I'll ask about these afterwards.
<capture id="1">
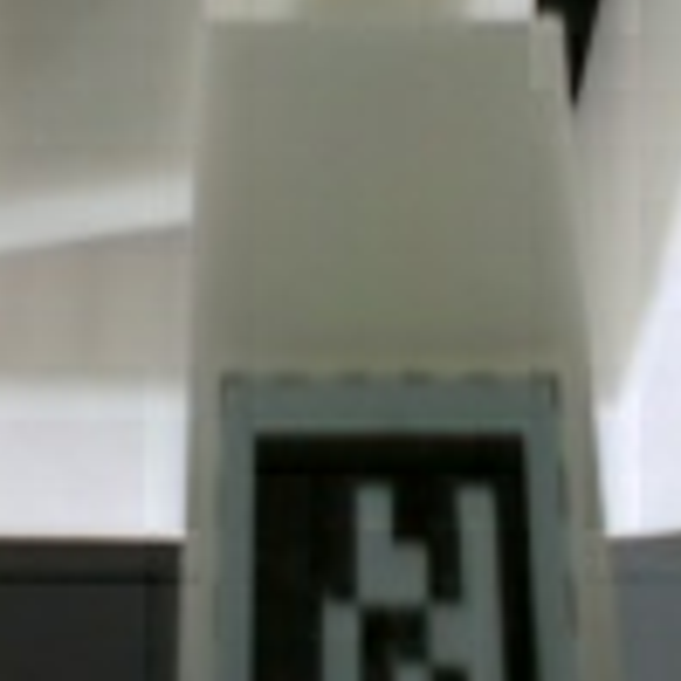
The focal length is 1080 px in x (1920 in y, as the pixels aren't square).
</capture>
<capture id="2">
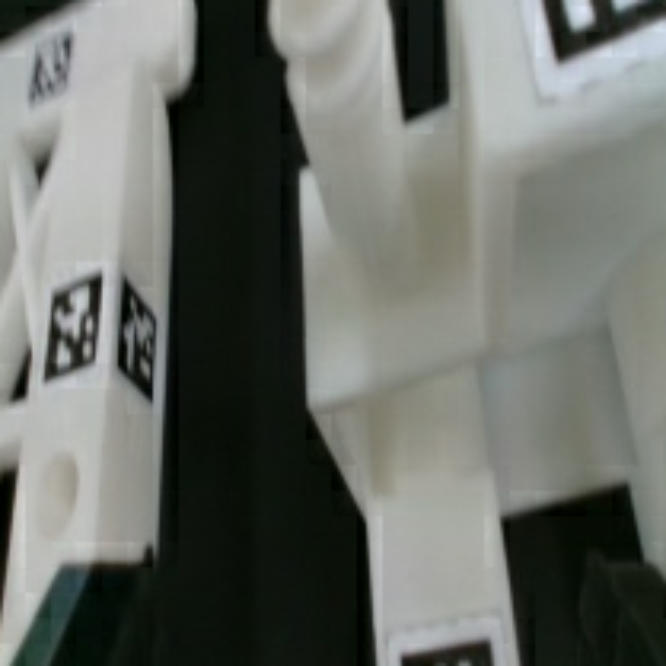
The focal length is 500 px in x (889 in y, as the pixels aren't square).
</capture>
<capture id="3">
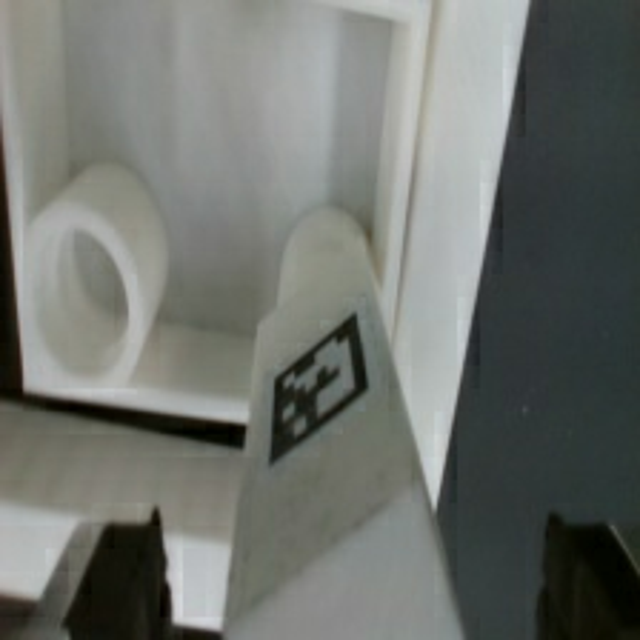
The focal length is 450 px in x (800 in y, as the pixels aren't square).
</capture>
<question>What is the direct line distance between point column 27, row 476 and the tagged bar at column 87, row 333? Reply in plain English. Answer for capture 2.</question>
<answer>The direct distance between point column 27, row 476 and the tagged bar at column 87, row 333 works out to 3.0 cm.</answer>
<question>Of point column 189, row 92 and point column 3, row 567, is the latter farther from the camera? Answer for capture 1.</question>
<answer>Yes</answer>
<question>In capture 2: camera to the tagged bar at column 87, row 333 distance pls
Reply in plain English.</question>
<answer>From the lens, the tagged bar at column 87, row 333 is about 16.3 cm away.</answer>
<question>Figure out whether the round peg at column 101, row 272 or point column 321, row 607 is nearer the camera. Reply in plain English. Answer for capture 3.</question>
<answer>In the depth comparison of point column 321, row 607 and the round peg at column 101, row 272, the closer one is point column 321, row 607.</answer>
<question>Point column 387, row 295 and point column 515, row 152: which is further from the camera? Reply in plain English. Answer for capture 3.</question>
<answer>Depth comparison of point column 387, row 295 and point column 515, row 152: the farther is point column 515, row 152.</answer>
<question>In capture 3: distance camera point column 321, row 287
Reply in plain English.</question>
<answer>Point column 321, row 287 lies at roughly 11.6 cm from the camera.</answer>
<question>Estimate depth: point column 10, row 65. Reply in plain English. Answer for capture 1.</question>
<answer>Relative to the camera, point column 10, row 65 sits at a depth of 13.1 cm.</answer>
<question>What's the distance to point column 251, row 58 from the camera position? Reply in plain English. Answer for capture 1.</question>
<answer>Point column 251, row 58 lies at roughly 8.5 cm from the camera.</answer>
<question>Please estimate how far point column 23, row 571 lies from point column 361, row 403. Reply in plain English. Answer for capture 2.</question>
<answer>Straight-line distance, point column 23, row 571 to point column 361, row 403: 11.6 cm.</answer>
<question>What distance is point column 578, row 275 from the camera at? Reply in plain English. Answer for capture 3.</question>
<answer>From the lens, point column 578, row 275 is about 15.9 cm away.</answer>
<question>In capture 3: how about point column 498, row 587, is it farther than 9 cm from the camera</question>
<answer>Yes</answer>
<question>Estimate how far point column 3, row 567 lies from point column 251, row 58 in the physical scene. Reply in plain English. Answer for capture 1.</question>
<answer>Taking depth into account, point column 251, row 58 and point column 3, row 567 are 14.0 cm apart.</answer>
